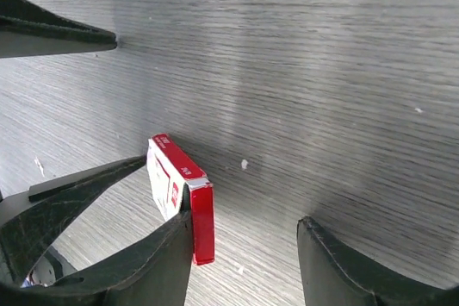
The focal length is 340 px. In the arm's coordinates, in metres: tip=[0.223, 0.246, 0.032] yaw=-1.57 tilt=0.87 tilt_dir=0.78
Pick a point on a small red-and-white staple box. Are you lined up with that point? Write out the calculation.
Small red-and-white staple box: at (177, 180)
Where the gripper would land if it went straight down: (269, 209)
Error right in the picture ~ -0.025 m
Error up in the picture ~ 0.018 m
Picture right, in the arm's axes = (cos(yaw), sin(yaw)) = (cos(-1.57), sin(-1.57)) = (0.001, -1.000)
Picture up, in the arm's axes = (-sin(yaw), cos(yaw)) = (1.000, 0.001)
Move = error right * picture right + error up * picture up = -0.025 * (0.001, -1.000) + 0.018 * (1.000, 0.001) = (0.018, 0.025) m
New position = tip + move = (0.223, 0.246) + (0.018, 0.025) = (0.241, 0.271) m
Distance to move = sqrt(0.018**2 + 0.025**2) = 0.031 m
Lined up (within 0.02 m)? 0.031 >= 0.02, so no
